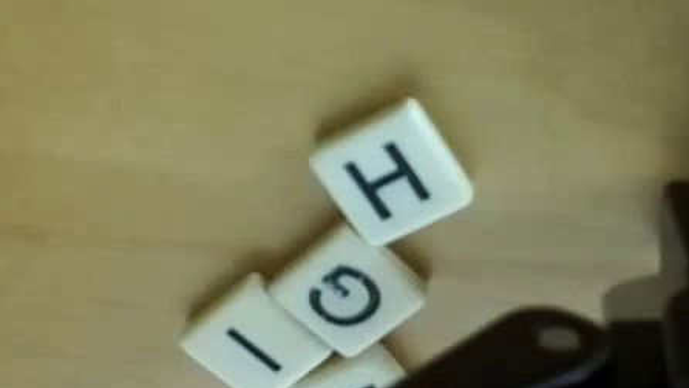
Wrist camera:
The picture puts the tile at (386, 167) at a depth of 16.7 centimeters.
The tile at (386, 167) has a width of 1.9 centimeters.
